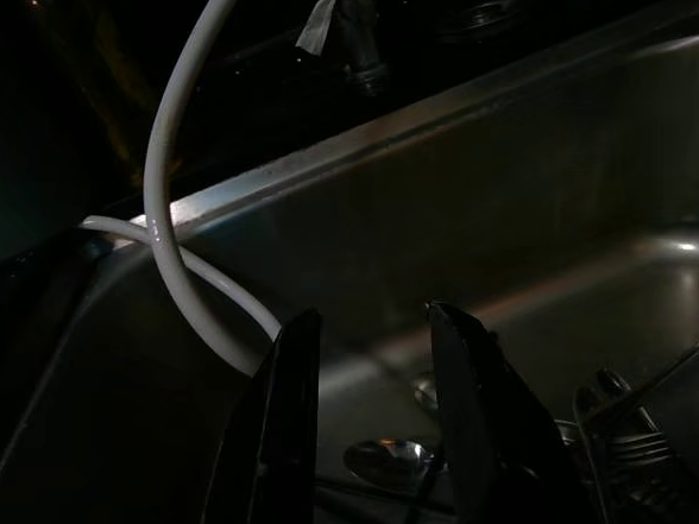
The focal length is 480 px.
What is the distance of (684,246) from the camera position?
0.424m

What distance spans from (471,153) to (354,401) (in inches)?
9.38

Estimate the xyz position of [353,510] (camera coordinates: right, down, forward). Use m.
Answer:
(0.003, 0.190, 0.373)

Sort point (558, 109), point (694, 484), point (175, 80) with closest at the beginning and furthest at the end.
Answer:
point (175, 80), point (694, 484), point (558, 109)

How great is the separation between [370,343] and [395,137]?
0.631 ft

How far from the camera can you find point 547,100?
0.370 metres

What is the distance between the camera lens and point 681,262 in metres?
0.424

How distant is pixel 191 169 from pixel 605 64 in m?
0.332

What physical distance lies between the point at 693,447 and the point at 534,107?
26.7 centimetres

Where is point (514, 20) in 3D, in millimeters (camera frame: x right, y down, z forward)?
(135, -199, 392)

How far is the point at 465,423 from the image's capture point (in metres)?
0.081

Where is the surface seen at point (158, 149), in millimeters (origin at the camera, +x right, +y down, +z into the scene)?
(-92, -55, 227)

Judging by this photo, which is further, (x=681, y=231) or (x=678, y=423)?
(x=681, y=231)

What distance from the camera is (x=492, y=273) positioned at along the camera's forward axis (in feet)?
1.451

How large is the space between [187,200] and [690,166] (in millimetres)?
406

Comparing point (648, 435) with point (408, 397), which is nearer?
point (648, 435)

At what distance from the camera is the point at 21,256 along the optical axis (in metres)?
0.339

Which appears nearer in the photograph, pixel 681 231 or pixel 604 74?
pixel 604 74

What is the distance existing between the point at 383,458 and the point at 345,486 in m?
0.037

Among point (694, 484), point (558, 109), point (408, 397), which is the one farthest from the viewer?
point (408, 397)

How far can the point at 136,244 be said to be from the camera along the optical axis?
1.196 ft

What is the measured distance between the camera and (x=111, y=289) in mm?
340

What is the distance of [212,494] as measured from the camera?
0.064m
